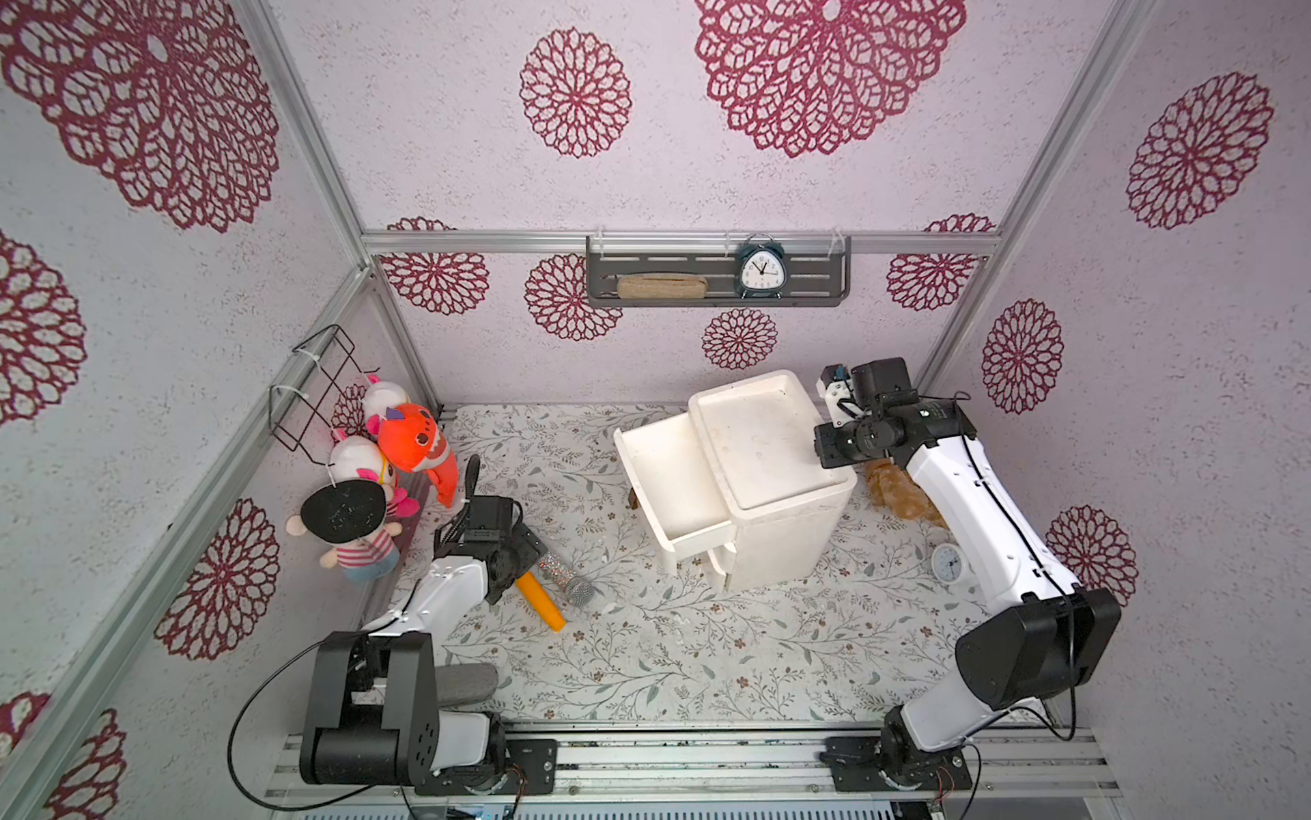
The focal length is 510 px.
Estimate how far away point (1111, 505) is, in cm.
75.5
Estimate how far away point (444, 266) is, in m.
0.996
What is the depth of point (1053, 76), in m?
0.769
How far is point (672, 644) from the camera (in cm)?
87.7
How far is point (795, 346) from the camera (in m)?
1.164
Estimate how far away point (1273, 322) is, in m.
0.558
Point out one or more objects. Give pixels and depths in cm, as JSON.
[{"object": "green alarm clock", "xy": [762, 268], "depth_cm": 91.5}, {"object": "red orange plush fish", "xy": [411, 440], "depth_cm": 91.1}, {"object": "black wire basket", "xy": [304, 414], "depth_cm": 77.3}, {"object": "black haired plush doll", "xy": [348, 514], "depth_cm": 77.7}, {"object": "pink white plush doll", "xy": [361, 458], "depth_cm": 87.4}]
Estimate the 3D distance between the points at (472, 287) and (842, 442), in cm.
78.1
